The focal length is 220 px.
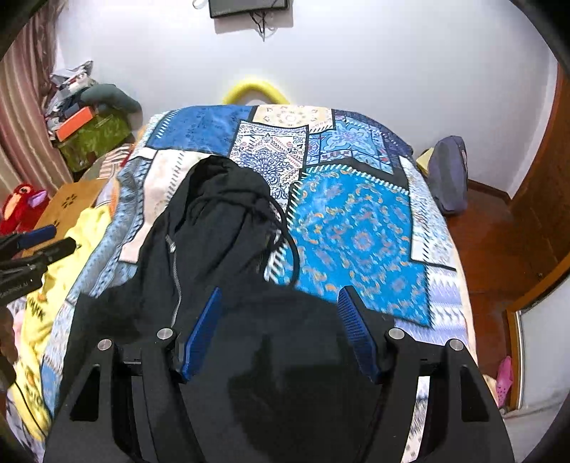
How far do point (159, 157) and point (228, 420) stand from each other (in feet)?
1.58

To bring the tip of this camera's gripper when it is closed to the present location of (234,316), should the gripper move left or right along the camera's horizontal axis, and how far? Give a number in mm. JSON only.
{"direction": "left", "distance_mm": 48}

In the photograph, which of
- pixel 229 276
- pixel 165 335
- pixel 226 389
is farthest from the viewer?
pixel 229 276

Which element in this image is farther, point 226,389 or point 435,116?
point 435,116

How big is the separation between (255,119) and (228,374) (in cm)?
53.4

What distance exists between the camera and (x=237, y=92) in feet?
3.40

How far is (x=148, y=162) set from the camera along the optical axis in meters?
0.40

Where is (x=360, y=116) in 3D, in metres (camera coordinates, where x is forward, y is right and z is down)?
(0.498, 0.221, -0.318)

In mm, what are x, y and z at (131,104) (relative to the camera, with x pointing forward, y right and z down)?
(1063, -1008, -904)

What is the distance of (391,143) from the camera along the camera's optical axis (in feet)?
1.49

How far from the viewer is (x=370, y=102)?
3.205 ft

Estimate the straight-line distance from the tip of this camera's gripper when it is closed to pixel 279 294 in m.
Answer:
0.10

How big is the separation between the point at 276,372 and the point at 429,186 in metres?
1.26

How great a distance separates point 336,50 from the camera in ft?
2.57

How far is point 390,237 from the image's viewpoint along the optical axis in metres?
0.34

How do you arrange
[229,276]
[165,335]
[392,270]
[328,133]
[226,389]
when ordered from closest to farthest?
[165,335] < [226,389] < [229,276] < [392,270] < [328,133]

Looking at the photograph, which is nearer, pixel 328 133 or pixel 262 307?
pixel 262 307

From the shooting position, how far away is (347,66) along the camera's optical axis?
84.0cm

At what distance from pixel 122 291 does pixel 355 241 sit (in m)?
0.37

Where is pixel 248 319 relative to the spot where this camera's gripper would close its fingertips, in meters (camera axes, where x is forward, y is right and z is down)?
(0.093, -0.033, 0.053)

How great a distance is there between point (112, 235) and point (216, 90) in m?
1.08

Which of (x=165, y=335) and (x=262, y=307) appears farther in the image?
(x=262, y=307)

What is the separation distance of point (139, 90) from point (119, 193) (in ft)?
4.07

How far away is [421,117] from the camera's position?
3.088 ft

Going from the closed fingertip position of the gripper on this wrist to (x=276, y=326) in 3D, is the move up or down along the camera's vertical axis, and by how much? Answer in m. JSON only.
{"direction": "down", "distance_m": 0.060}

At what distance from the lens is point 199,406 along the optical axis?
0.545 ft

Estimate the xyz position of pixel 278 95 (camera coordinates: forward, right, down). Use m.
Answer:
(1.034, 0.001, -0.769)
